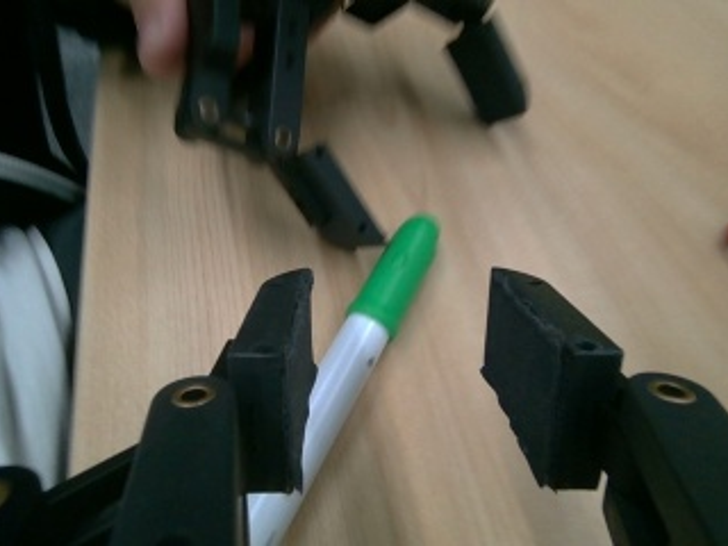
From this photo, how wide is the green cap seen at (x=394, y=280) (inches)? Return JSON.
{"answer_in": 0.6}
